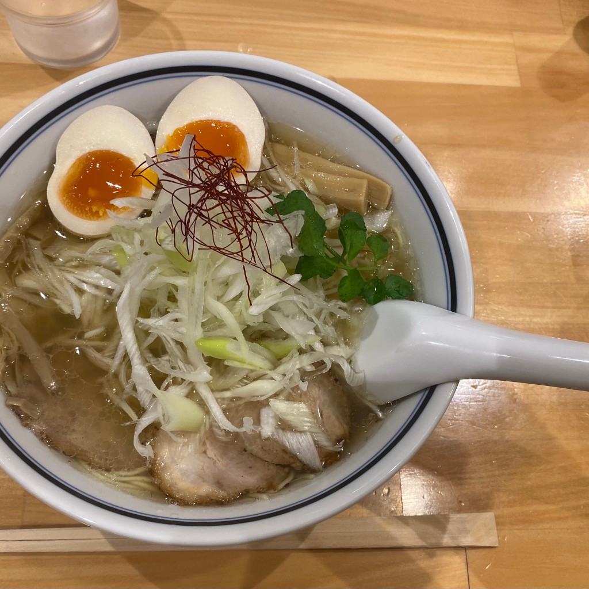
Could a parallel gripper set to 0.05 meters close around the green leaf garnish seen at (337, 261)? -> Yes.
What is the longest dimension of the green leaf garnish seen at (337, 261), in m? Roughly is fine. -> 0.06
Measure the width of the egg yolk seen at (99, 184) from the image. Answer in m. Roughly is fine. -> 0.03
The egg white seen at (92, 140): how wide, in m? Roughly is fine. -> 0.04
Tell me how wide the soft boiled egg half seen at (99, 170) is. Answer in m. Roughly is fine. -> 0.04
